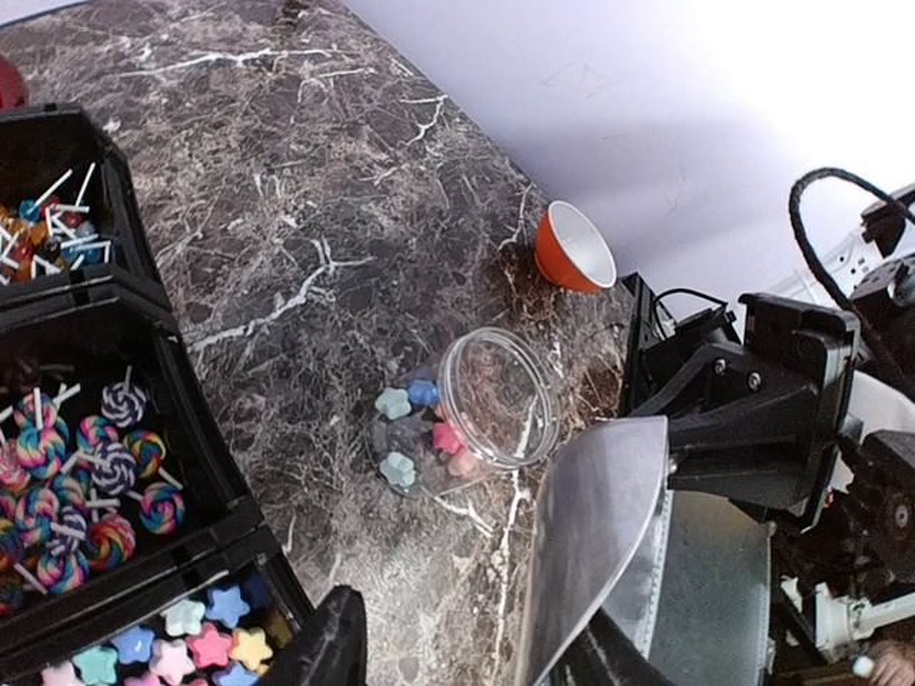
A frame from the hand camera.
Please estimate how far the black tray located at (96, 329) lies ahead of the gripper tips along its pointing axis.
Still 108 millimeters.

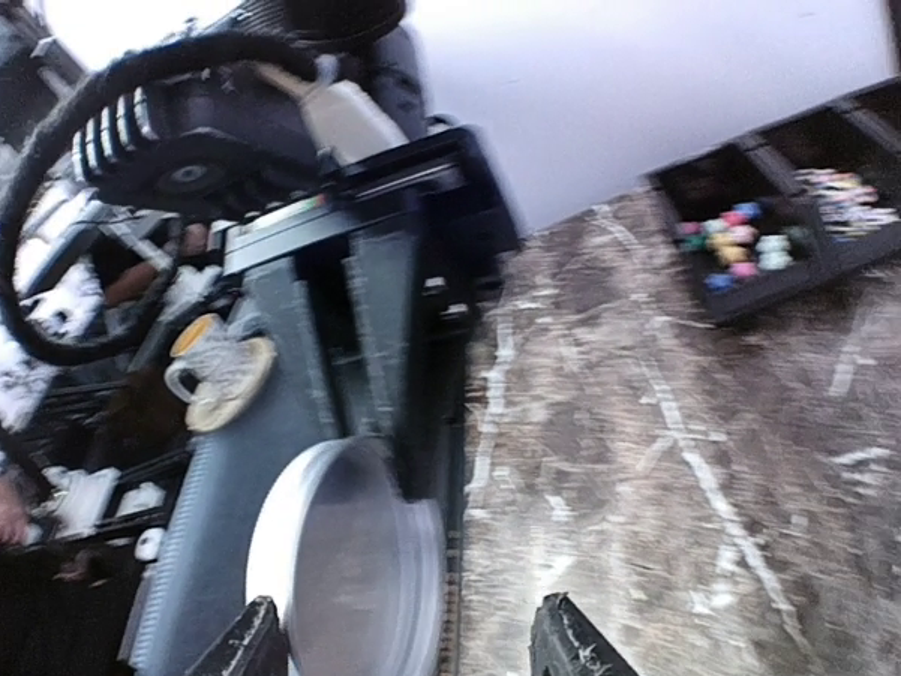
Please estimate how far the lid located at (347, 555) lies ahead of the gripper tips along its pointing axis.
Still 34 millimeters.

